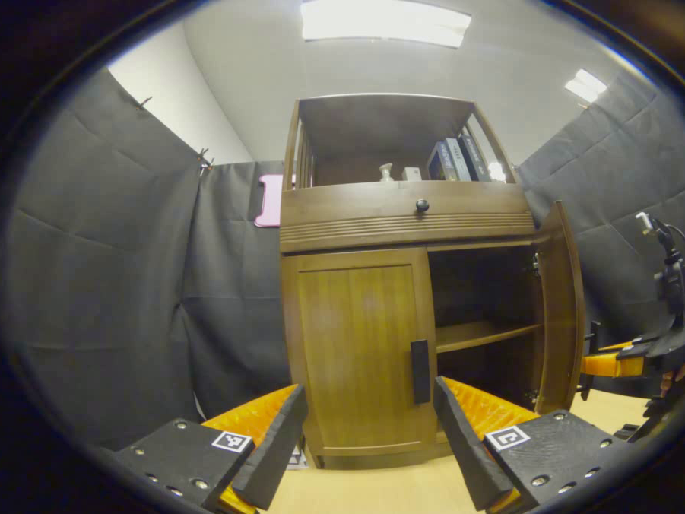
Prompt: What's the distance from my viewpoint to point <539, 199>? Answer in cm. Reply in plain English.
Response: From where the picture was taken, point <539, 199> is about 105.6 cm away.

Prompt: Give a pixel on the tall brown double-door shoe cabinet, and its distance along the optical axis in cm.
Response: <405, 216>, 50.2 cm

